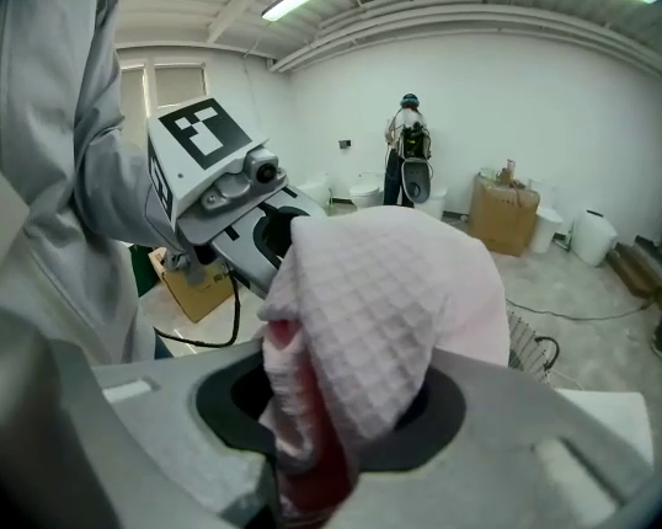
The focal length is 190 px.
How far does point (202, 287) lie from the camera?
1.229 m

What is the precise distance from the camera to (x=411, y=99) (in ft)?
4.878

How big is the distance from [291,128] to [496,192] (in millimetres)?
3232

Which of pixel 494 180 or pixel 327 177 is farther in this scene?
pixel 327 177

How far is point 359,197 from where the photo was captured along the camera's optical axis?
2123mm

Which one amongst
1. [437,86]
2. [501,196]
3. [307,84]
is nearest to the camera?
[501,196]

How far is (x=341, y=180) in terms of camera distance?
9.707 ft

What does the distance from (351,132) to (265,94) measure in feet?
5.186

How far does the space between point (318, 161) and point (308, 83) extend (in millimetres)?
1395

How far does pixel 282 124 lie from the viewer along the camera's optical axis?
2632mm

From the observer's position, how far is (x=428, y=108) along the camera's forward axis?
1660 mm

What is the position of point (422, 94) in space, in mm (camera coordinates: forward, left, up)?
(1587, -1133, 2063)

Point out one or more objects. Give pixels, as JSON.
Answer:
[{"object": "cloth", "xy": [395, 302]}]

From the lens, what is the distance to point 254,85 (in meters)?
2.006

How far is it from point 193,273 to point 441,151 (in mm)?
2876

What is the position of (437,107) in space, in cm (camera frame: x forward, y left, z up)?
(159.6, -129.8, 186.6)

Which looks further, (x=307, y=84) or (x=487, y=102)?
(x=307, y=84)

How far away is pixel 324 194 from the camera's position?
9.212 ft
